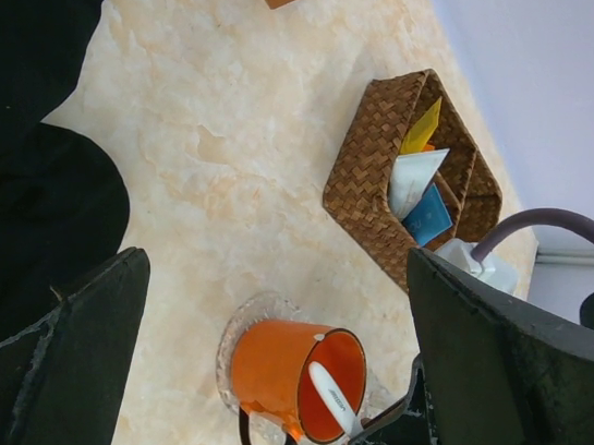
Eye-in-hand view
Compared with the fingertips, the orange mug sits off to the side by 0.6 cm right.
